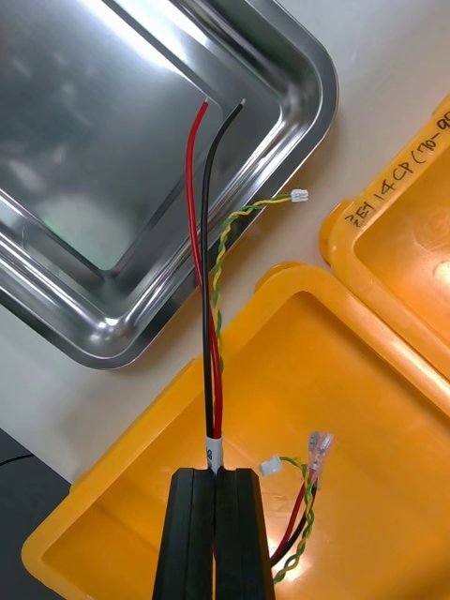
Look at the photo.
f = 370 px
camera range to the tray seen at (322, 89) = 21.2 cm.
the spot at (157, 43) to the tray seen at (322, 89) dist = 11.3 cm.
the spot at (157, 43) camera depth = 23.9 cm.
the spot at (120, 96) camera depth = 24.9 cm.
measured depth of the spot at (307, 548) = 32.4 cm.
